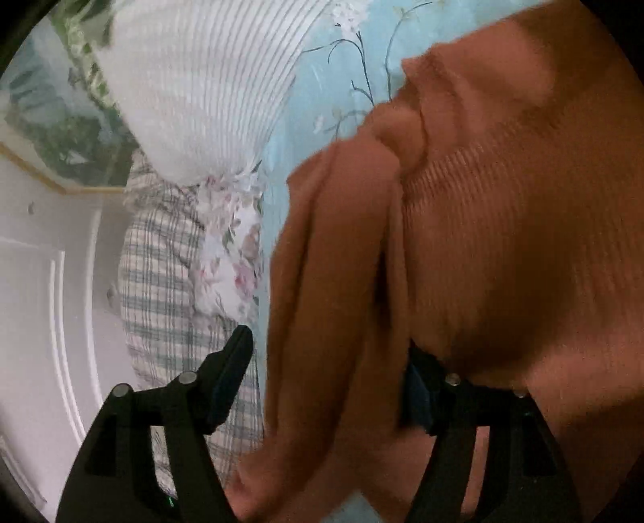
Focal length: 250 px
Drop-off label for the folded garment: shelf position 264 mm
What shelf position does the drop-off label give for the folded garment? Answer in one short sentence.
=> The label gives a shelf position of 264 mm.
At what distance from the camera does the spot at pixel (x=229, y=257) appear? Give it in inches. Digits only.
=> 23.7
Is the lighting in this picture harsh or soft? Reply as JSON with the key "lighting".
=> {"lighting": "soft"}
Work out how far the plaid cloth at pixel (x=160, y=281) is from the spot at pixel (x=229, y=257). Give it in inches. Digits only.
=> 9.6
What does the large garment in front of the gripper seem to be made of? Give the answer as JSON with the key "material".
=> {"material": "knitted fabric"}
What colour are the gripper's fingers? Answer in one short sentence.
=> The gripper's fingers are black.
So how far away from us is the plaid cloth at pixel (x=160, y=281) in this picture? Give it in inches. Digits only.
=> 24.4
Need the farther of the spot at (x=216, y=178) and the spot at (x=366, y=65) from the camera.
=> spot at (x=216, y=178)
